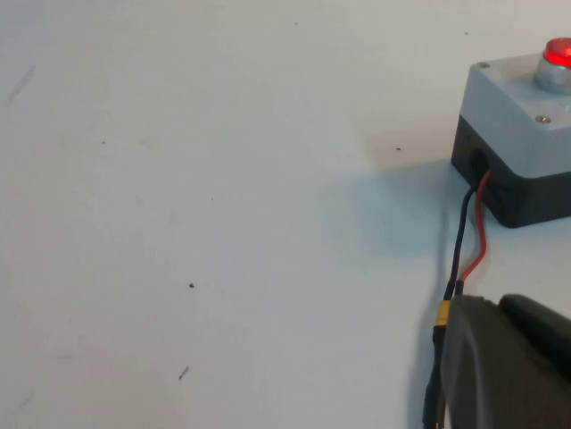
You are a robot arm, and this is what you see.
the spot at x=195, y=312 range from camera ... 10.9 inches.
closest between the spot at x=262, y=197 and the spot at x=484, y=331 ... The spot at x=484, y=331.
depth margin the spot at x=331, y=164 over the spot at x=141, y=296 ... 3.0 inches.
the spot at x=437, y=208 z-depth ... 12.7 inches.
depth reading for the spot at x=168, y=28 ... 22.0 inches.
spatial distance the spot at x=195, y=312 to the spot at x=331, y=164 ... 5.7 inches.
